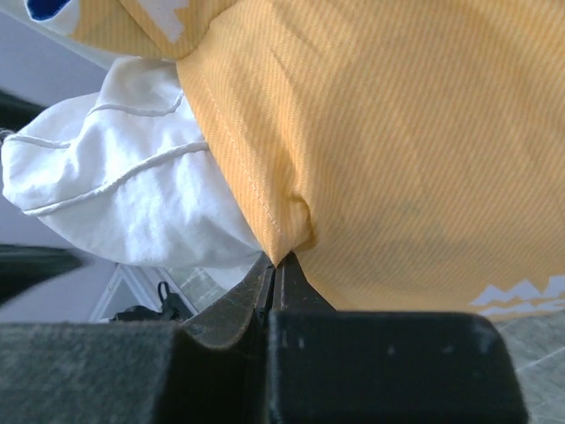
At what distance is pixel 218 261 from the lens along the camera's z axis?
15.4 centimetres

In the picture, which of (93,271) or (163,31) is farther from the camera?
(93,271)

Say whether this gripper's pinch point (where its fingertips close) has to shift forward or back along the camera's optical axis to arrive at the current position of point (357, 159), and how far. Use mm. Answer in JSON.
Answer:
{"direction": "back", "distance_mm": 24}

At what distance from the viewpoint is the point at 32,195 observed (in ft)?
0.49

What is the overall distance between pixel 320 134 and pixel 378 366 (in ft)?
0.33

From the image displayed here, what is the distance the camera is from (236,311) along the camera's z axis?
0.281 feet

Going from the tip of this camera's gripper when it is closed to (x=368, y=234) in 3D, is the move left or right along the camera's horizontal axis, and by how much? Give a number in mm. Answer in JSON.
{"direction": "right", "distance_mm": 31}

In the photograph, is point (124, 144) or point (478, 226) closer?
point (478, 226)

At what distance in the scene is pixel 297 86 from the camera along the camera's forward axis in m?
0.13

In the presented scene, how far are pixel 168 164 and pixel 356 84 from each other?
7.5 centimetres

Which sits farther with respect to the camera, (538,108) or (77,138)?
(77,138)

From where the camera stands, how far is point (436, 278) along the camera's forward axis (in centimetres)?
14.3

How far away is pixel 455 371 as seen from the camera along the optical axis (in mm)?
30

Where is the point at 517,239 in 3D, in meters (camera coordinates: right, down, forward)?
(0.082, 0.010, 0.130)

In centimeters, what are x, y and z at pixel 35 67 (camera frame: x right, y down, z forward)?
(-38.1, -22.3, 59.7)

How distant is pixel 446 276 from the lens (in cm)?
14.3

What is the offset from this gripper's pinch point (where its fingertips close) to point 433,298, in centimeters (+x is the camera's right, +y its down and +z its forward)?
(6.2, 1.7, 0.3)

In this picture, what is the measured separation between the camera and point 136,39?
0.15 metres

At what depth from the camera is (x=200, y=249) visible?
149mm

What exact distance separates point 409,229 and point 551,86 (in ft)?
0.21

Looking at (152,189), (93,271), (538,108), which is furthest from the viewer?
(93,271)

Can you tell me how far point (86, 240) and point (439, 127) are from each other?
0.14 meters

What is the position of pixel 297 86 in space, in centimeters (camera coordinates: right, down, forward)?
(0.5, -4.2, 12.6)

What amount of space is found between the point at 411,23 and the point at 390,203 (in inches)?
2.29

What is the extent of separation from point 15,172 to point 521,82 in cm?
19.0

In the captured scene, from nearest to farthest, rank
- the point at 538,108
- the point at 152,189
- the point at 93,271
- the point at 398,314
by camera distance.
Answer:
the point at 398,314, the point at 538,108, the point at 152,189, the point at 93,271

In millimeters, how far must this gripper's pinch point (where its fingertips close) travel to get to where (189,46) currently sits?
95
